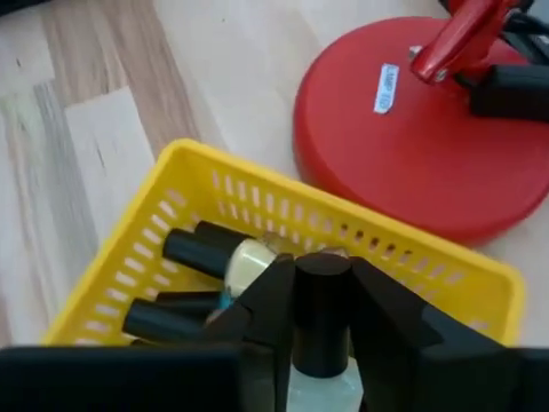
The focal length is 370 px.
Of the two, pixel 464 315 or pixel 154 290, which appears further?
pixel 154 290

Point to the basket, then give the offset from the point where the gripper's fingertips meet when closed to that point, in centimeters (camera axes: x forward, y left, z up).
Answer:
(138, 258), offset (5.6, 7.3, -0.4)

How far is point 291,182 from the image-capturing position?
0.156m

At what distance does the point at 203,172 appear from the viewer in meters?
0.174

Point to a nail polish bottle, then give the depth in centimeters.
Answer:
[323, 300], 8.8 centimeters

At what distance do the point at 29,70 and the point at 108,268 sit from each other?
0.656 feet

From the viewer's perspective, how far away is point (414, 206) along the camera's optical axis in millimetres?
181

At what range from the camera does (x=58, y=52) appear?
0.272m

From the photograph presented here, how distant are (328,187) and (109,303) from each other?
11.5 cm

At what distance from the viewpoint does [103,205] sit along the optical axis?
0.727 ft

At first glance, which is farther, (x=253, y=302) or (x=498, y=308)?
(x=498, y=308)

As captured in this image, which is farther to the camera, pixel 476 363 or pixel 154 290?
pixel 154 290

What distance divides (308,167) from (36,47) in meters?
0.228

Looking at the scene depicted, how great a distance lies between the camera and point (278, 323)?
0.066m

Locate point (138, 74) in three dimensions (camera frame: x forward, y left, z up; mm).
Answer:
(259, 94, 91)

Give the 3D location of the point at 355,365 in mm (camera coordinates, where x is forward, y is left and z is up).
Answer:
(95, -21, -41)

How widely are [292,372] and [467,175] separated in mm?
145

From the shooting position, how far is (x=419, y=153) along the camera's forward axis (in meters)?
0.191

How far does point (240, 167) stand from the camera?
16.0cm
